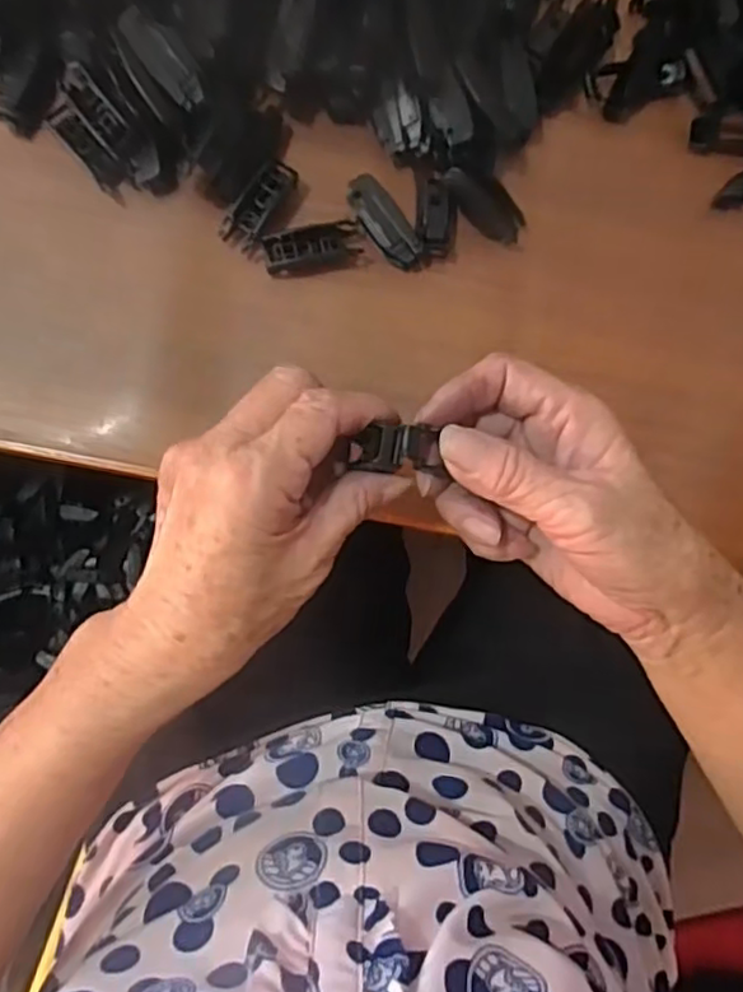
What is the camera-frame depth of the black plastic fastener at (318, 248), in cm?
38.2
